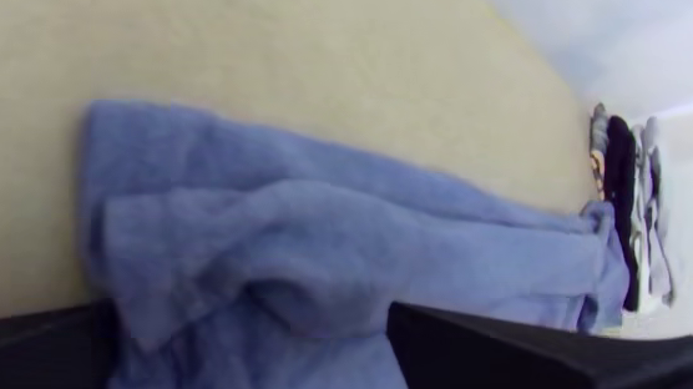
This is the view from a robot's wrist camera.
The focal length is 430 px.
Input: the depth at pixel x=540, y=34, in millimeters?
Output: 591 millimeters
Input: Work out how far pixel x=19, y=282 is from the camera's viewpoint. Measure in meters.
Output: 0.083 meters
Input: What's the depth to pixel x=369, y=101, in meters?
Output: 0.196 meters
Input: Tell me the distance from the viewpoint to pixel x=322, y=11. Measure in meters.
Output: 0.183 meters
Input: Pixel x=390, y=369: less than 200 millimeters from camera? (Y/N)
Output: Y
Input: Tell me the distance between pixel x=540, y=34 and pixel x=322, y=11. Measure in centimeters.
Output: 54.3 centimeters
